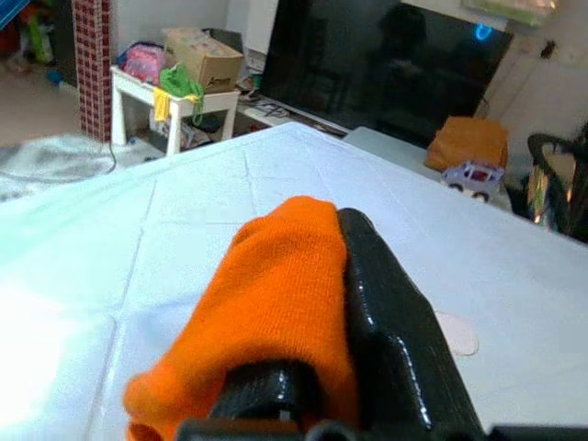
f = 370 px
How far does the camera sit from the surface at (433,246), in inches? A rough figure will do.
18 inches
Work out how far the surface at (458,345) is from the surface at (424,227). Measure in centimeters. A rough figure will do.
21 centimeters
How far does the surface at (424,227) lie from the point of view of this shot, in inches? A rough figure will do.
20 inches
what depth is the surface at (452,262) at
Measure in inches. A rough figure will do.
17 inches
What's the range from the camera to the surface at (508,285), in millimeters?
430 millimeters
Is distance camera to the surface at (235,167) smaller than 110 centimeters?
yes
